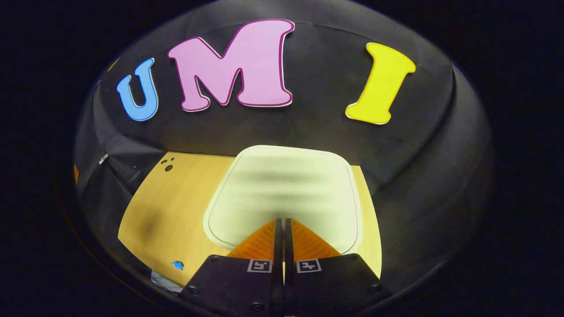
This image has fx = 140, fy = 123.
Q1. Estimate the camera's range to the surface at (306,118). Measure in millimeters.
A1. Estimated at 382mm.

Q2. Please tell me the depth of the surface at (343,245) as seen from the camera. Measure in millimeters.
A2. It's about 128mm away.

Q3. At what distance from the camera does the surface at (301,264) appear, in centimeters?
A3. Roughly 6.2cm.

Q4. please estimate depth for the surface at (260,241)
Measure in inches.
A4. Close to 3.9in.

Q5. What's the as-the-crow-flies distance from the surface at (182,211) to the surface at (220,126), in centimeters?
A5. Around 38.8cm, point to point.

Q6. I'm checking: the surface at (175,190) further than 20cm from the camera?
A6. yes

